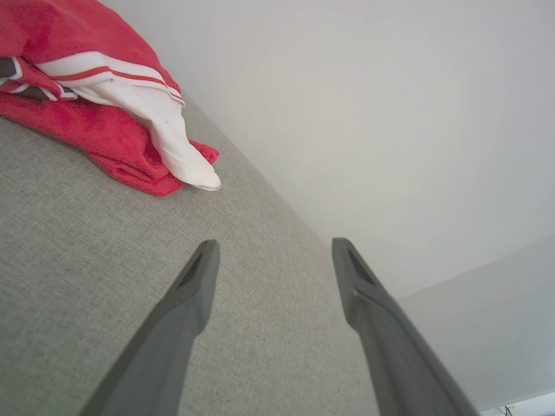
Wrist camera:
(1) What's the depth to the spot at pixel (317, 102)? In inches, please. Digits only.
Solution: 19.6
(2) From the spot at pixel (454, 257), how far is the garment at (84, 92)? In inches, please. Digits only.
Solution: 31.7
(3) What is the distance between the camera and the spot at pixel (236, 201)? In inches, please. Digits only.
Solution: 12.5
(4) what is distance of the spot at pixel (36, 177) to the camera
In inches, please. Digits only.
Solution: 6.6
